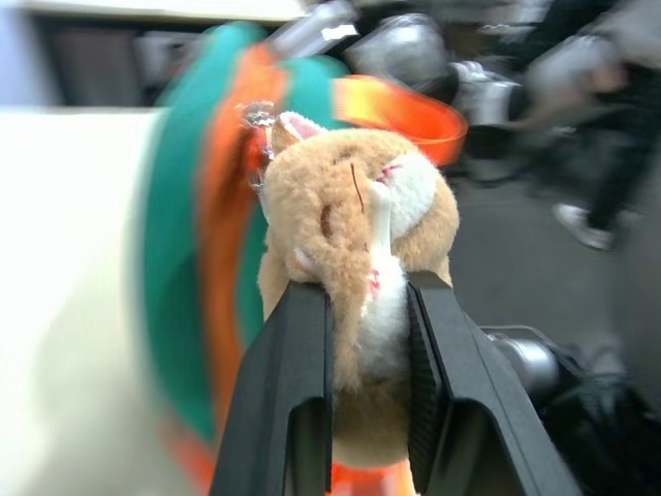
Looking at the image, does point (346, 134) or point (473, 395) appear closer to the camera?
point (473, 395)

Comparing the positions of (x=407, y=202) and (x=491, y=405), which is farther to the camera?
(x=407, y=202)

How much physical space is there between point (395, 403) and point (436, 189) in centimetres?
4.9

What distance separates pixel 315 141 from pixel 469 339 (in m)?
0.05

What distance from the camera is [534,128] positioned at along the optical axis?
1.243 ft

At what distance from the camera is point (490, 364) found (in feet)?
0.21

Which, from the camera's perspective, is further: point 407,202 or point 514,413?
point 407,202

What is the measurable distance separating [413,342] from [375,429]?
20mm

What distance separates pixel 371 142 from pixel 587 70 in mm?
326

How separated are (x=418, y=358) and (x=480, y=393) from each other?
1.3cm

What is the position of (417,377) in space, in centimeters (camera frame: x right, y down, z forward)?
(1.6, 2.3, 7.3)

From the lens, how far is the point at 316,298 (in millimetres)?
73

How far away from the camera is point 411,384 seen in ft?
0.25

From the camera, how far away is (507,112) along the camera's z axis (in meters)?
0.37

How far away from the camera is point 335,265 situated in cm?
7.7

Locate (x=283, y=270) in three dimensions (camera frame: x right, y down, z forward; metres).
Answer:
(-0.010, 0.004, 0.087)

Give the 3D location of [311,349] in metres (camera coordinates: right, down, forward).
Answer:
(-0.003, 0.016, 0.065)

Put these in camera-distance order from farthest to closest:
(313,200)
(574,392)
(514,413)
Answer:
(574,392)
(313,200)
(514,413)

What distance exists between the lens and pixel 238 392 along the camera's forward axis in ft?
0.21

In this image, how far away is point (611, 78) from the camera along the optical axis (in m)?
0.32

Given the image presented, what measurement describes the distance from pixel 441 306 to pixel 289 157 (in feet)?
0.15

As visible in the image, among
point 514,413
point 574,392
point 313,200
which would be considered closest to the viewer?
point 514,413

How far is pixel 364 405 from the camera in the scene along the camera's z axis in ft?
0.26
